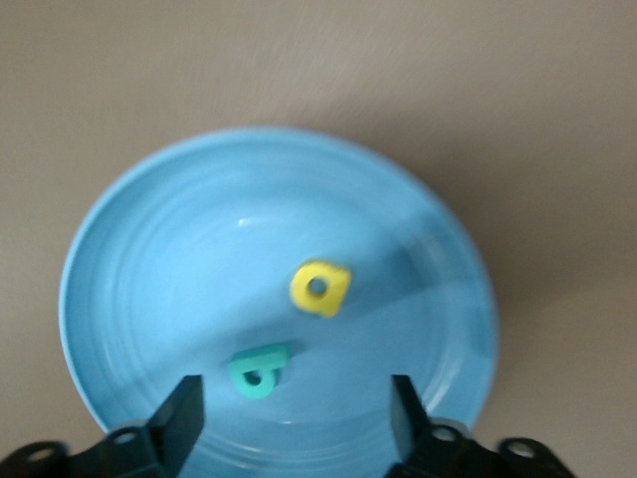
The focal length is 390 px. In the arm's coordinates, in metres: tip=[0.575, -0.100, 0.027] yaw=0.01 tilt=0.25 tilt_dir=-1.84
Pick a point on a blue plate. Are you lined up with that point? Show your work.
Blue plate: at (184, 259)
Spot straight below the gripper: (304, 348)
Gap right in the picture ≈ -0.057 m
Gap up in the picture ≈ 0.047 m
Picture right, in the arm's axes = (cos(yaw), sin(yaw)) = (cos(0.01), sin(0.01)) = (1.000, 0.010)
Picture up, in the arm's axes = (-sin(yaw), cos(yaw)) = (-0.010, 1.000)
Move = gap right · picture right + gap up · picture up = -0.057 · (1.000, 0.010) + 0.047 · (-0.010, 1.000) = (-0.057, 0.046) m
New position = tip + move = (0.575, -0.100) + (-0.057, 0.046) = (0.518, -0.054) m
Length of the move = √((-0.057)² + 0.046²) = 0.073 m
Lined up (within 0.02 m)? 0.073 ≥ 0.02, so no
